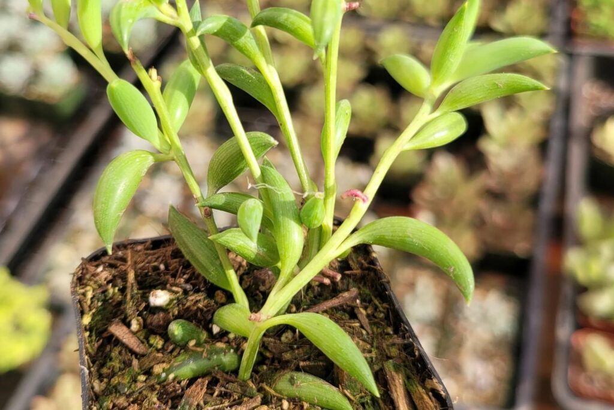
Estimate the distance from the camera to the thick fleshy leaf near (418, 246).
15.6 cm
Under 30 cm from the camera, the green stem near (187, 174)?
yes
Estimate the camera's range to the wood chip piece near (127, 337).
17.9 cm
How far does the camera sit from the point at (117, 342)?
18.1 cm
